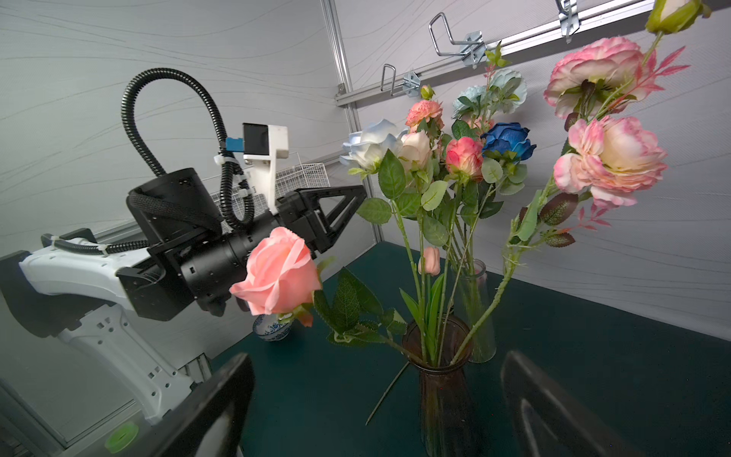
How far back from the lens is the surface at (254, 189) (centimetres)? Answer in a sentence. Seen from the camera, the surface at (254, 189) lies at a depth of 27.5 cm.
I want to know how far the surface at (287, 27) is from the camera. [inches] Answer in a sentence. Relative to the camera, the surface at (287, 27) sits at a depth of 34.2 in.
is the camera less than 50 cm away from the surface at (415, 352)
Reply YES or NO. YES
